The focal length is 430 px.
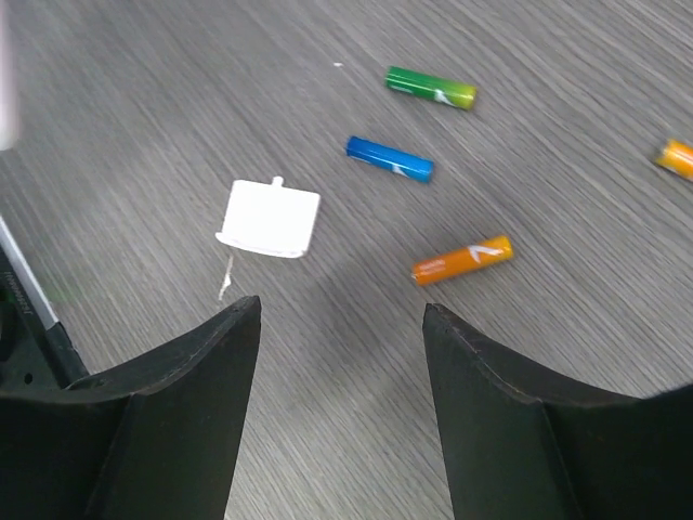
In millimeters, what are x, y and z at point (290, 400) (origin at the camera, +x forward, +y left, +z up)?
(205, 28, -68)

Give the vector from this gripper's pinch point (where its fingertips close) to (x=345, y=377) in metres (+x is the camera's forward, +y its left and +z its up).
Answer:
(0.050, -0.002, -0.037)

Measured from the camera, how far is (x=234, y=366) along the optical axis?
0.393ft

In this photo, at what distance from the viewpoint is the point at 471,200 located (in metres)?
0.193

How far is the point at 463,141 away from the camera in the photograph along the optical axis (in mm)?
197

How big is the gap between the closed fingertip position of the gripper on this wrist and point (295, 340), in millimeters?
66

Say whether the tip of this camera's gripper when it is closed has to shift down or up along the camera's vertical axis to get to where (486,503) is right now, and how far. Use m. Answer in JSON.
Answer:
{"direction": "down", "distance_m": 0.031}

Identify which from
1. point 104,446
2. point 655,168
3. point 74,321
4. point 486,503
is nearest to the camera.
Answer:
point 104,446

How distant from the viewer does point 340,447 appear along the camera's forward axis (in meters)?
0.196

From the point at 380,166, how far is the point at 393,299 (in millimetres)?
63

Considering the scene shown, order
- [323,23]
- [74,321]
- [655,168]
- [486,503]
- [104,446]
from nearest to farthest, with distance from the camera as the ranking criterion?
[104,446] → [486,503] → [655,168] → [323,23] → [74,321]

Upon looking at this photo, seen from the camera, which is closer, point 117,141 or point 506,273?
point 506,273

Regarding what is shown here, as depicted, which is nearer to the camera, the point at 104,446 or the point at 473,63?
the point at 104,446

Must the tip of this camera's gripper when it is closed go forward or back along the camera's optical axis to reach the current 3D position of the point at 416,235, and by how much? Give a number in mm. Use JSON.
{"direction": "forward", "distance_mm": 48}

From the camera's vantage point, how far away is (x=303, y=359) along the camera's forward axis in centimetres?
20.5

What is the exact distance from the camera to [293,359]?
20.7 centimetres

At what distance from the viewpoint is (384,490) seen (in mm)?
189

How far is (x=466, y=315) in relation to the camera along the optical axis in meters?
0.188

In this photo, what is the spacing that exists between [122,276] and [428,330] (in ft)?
0.598

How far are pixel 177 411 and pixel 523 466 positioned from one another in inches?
2.44

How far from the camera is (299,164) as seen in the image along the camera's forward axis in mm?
217

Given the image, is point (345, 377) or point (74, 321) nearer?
point (345, 377)

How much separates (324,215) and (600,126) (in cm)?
13.0

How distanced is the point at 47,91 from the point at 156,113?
89 mm

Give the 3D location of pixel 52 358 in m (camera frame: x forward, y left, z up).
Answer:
(0.238, 0.168, -0.056)

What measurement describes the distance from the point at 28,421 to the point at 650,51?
0.238 meters

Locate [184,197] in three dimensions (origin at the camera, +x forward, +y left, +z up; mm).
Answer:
(233, 90, 34)
